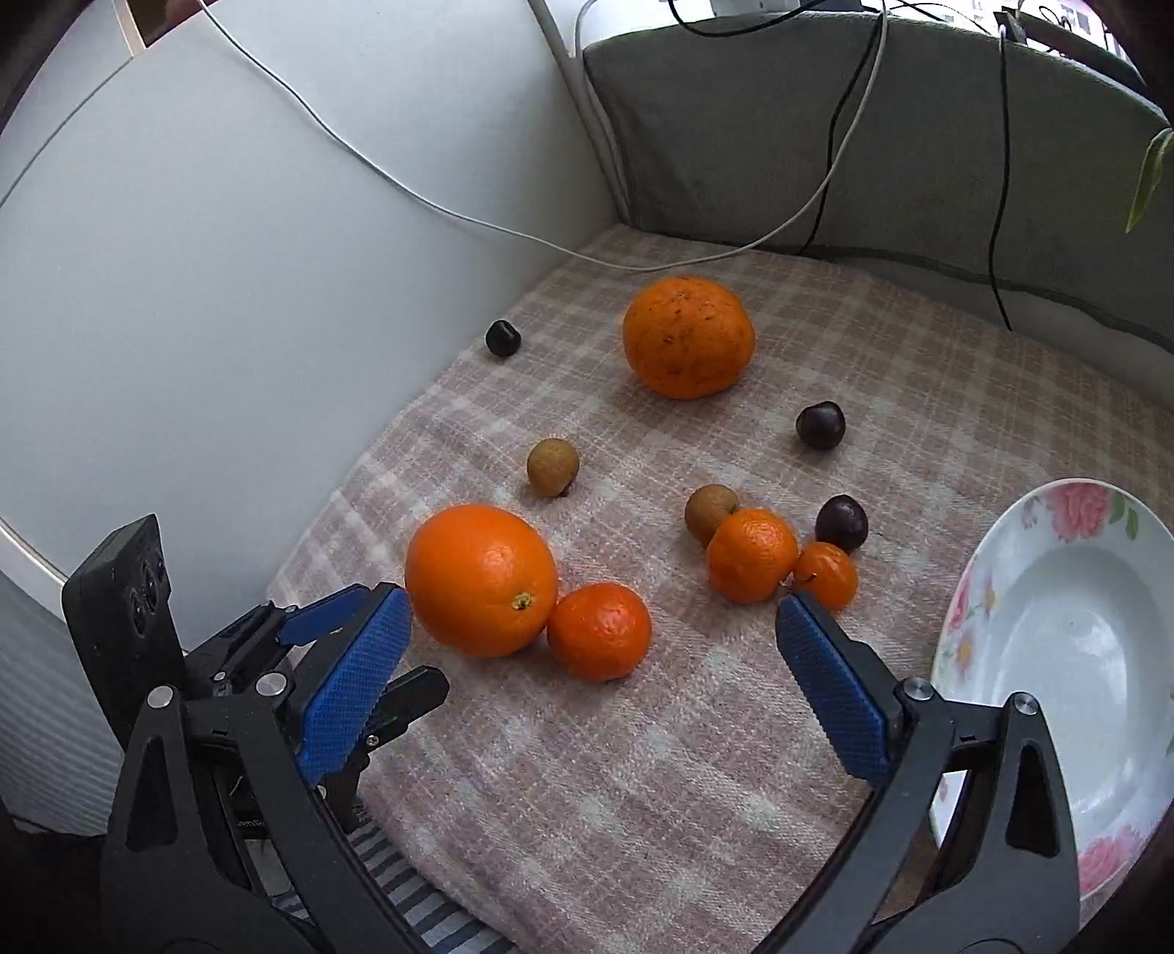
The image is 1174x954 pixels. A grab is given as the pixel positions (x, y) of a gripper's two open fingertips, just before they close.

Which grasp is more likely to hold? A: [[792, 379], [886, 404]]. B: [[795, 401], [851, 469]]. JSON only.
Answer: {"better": "B", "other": "misses"}

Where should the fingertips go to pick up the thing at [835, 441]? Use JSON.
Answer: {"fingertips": [[795, 481], [842, 390]]}

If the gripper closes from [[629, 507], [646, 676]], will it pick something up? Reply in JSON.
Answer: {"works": false, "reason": "off_balance"}

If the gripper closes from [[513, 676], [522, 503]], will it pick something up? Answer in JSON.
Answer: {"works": true}

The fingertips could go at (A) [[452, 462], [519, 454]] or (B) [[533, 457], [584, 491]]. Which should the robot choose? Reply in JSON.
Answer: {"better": "B", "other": "misses"}

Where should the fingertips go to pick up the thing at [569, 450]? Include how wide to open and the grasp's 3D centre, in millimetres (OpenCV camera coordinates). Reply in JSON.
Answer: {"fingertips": [[527, 448], [591, 505]], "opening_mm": 62, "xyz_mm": [-18, 5, 241]}

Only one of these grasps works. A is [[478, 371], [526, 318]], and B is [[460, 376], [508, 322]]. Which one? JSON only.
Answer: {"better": "A", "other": "slips"}

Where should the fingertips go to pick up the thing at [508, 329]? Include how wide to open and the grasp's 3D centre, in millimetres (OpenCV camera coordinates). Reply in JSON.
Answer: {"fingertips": [[490, 360], [519, 327]], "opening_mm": 39, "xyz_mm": [-66, -94, 341]}

